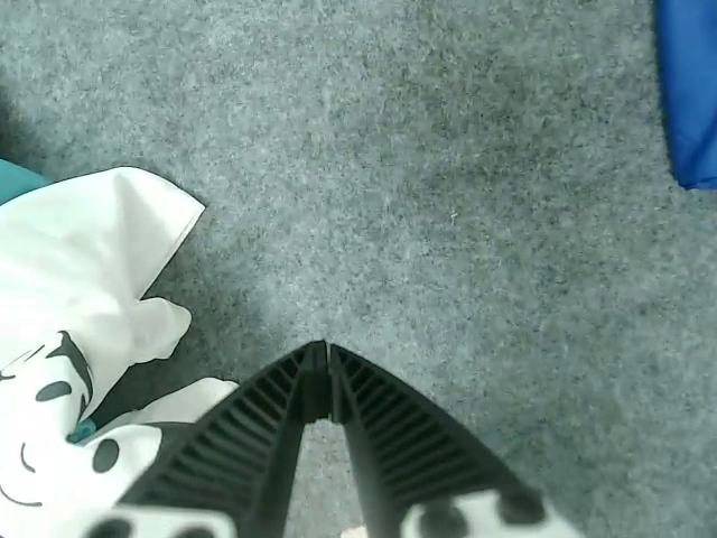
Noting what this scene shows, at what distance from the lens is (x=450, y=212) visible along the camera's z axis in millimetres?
241

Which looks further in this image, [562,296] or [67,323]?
[562,296]

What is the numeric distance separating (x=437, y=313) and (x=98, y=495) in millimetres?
156

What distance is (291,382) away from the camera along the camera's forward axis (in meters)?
0.11

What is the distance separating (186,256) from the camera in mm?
252

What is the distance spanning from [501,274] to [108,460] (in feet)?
0.58

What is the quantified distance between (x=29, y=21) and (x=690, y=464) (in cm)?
38.7

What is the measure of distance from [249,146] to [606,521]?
0.822ft

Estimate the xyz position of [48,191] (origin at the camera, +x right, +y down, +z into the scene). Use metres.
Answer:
(-0.135, -0.034, 0.223)

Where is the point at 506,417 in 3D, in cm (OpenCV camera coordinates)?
(7.3, 7.2, 24.6)

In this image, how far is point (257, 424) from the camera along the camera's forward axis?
0.321 feet

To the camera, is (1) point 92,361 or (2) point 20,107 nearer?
(1) point 92,361

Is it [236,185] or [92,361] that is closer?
[92,361]

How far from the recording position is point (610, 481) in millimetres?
244

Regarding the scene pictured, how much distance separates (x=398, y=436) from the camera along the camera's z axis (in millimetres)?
96

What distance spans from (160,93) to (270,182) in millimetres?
68

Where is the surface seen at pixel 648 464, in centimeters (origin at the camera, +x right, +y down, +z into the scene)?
(13.9, 9.3, 24.2)

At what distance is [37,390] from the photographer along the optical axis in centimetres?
17.0

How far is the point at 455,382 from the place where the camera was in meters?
0.25

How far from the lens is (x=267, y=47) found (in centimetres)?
24.1

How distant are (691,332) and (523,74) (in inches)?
5.62
